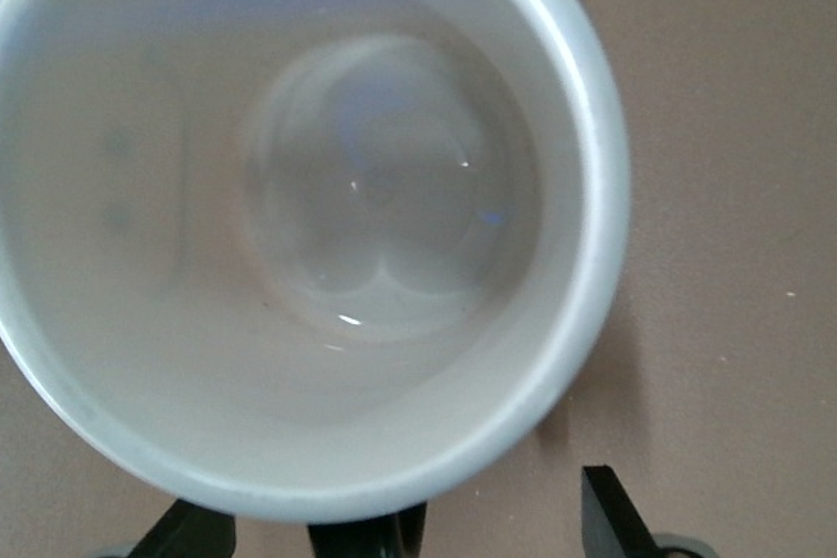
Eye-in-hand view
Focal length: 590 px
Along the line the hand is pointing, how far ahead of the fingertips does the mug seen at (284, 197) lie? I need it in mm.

16 millimetres.

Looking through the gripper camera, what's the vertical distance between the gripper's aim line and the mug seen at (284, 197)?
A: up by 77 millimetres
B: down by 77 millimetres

A: up by 77 millimetres

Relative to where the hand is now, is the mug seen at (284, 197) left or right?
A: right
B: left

B: left

